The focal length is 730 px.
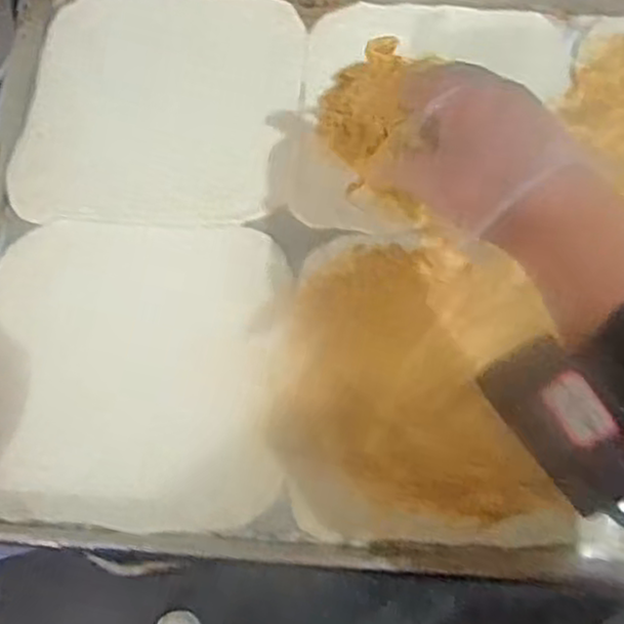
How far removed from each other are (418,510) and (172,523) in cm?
13.9

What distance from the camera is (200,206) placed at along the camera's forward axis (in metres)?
0.48

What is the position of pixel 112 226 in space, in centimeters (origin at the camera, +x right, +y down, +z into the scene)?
(-13.0, -5.5, 46.0)

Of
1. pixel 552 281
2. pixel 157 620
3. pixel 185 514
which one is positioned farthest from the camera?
pixel 157 620

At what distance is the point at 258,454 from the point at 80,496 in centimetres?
10.5

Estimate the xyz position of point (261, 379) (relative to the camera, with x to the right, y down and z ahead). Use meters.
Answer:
(-0.032, 0.040, 0.441)

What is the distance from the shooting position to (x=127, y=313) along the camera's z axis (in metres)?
0.45

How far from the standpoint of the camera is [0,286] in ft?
1.45

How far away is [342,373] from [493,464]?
9.9cm

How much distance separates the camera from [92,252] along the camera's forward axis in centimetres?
45.3

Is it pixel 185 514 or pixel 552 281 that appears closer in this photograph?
pixel 552 281

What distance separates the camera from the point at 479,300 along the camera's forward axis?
18.29 inches

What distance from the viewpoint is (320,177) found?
486 millimetres

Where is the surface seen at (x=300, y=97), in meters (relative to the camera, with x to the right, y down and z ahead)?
(-0.010, -0.150, 0.505)

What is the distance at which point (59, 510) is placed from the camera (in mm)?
411

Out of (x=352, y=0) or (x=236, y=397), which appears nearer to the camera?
(x=236, y=397)

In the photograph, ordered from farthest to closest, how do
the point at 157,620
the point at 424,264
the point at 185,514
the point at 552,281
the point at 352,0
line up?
the point at 157,620
the point at 352,0
the point at 424,264
the point at 185,514
the point at 552,281

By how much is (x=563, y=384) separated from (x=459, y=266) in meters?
0.18

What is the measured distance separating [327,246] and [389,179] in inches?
3.28

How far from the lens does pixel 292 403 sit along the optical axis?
1.427ft

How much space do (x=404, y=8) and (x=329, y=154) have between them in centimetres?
12.9

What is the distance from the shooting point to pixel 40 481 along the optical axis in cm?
41.3

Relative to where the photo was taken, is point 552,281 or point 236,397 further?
point 236,397
